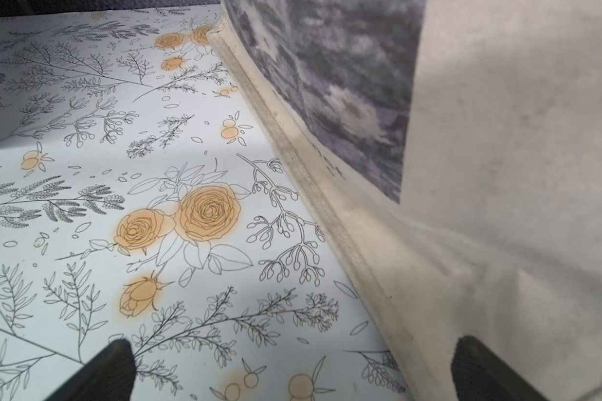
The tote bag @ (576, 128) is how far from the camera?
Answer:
approx. 6.6 cm
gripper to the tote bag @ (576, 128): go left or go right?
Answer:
right
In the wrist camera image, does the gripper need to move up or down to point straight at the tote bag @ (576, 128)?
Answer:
up
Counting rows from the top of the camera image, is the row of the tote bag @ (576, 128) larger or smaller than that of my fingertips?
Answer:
smaller
